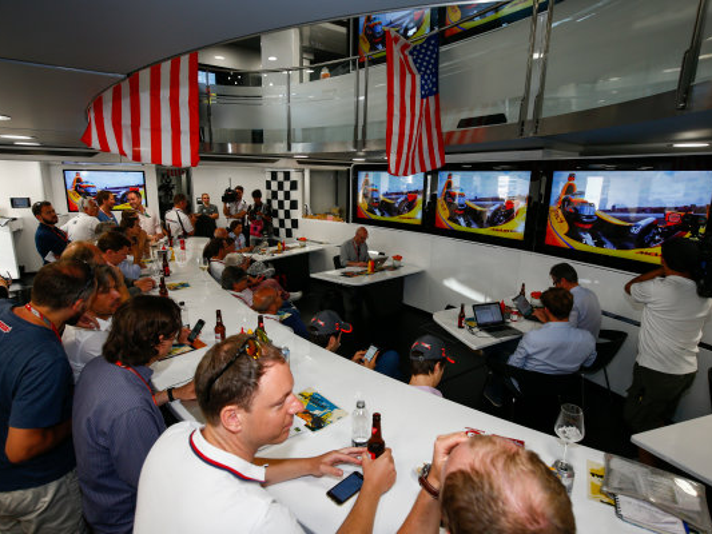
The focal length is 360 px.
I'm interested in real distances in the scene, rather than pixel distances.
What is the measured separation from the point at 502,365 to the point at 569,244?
2.34m

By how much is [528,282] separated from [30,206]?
10.3 m

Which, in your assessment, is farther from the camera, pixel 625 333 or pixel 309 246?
pixel 309 246

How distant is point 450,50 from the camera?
213 inches

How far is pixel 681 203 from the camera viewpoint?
3619 mm

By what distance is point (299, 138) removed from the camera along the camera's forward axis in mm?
6900

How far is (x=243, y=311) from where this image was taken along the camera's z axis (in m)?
3.63

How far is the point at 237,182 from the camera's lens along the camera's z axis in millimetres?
12394

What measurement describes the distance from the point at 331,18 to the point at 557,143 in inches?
176

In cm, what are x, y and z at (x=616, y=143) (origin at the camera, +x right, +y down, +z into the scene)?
(338, -160, 479)

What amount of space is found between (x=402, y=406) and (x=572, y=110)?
394 cm

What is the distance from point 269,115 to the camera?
6857 mm

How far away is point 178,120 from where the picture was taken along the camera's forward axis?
8.68ft

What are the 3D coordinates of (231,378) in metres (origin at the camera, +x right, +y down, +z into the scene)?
(-0.39, 0.35, 1.14)

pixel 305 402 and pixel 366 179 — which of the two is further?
pixel 366 179

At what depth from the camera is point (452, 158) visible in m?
5.97

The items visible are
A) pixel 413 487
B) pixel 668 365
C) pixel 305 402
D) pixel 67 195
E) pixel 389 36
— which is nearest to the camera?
pixel 413 487

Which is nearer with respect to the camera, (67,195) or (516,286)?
(516,286)

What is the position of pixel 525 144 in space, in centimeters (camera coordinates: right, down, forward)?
(213, -154, 461)

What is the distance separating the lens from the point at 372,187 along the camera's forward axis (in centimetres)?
722

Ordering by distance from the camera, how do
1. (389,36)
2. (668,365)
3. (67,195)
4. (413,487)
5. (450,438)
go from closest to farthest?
(450,438) < (413,487) < (668,365) < (389,36) < (67,195)

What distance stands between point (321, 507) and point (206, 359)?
746 millimetres

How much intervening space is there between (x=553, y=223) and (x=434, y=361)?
3406mm
